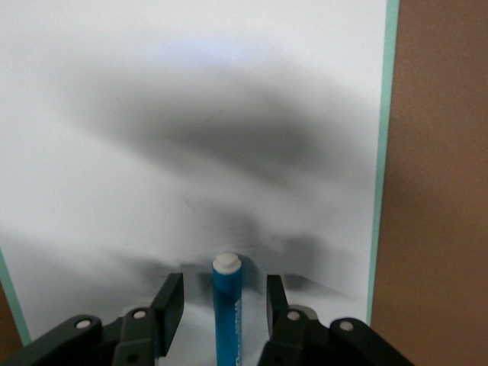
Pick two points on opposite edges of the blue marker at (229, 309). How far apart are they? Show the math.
Physical size ≈ 1.5 cm
Edges: (214, 309), (241, 309)
Size in the image = 241 - 214 = 27 px
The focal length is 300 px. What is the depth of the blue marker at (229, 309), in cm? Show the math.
Depth = focal length * physical size / size in the image = 300 * 1.5 / 27 = 16.7 cm
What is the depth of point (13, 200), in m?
0.162
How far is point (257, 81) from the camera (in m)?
0.138
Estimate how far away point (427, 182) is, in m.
0.151
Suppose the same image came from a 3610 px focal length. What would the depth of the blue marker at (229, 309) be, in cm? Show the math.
Depth = focal length * physical size / size in the image = 3610 * 1.5 / 27 = 200.6 cm
